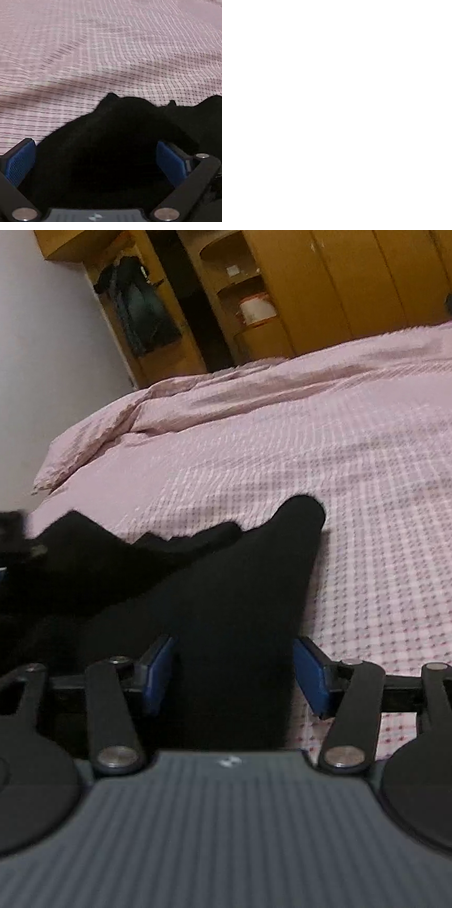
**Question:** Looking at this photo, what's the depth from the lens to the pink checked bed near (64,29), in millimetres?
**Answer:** The camera is 397 mm from the pink checked bed near (64,29).

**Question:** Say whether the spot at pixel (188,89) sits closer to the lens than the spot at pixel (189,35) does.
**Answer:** Yes.

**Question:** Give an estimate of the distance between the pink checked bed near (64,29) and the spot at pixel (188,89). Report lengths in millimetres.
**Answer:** My estimate is 230 mm.

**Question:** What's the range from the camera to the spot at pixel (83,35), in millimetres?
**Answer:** 389 mm from the camera.

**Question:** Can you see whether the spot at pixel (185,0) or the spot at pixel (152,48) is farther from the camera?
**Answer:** I'd go with the spot at pixel (185,0).

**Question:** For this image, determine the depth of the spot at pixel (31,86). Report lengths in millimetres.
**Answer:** Roughly 266 mm from the viewpoint.

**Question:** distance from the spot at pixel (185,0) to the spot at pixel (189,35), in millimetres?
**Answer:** My estimate is 248 mm.

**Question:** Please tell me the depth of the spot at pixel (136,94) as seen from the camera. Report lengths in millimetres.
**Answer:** Close to 304 mm.

